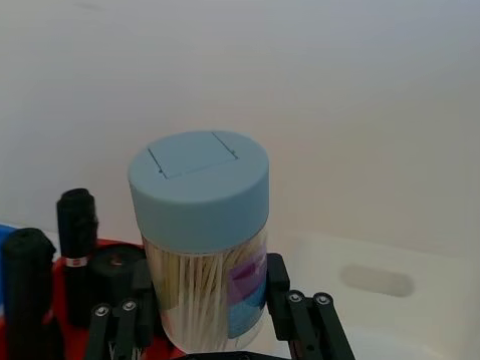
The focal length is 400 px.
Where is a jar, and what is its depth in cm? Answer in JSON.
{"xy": [198, 183], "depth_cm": 12.2}
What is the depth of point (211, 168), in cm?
12.9
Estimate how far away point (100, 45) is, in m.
0.53
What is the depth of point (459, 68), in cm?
42.3
